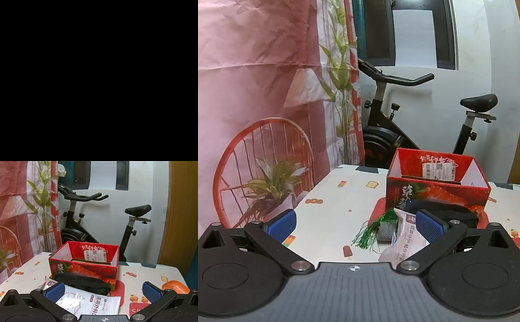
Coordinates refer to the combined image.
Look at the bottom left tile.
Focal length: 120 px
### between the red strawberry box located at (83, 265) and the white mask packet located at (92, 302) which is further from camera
The red strawberry box

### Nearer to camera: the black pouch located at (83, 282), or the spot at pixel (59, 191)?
The black pouch located at (83, 282)

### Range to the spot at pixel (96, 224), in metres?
1.428 m

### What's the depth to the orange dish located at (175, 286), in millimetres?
451 mm

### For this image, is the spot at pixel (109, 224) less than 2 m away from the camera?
Yes

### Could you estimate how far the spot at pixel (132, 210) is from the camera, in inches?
39.2 in

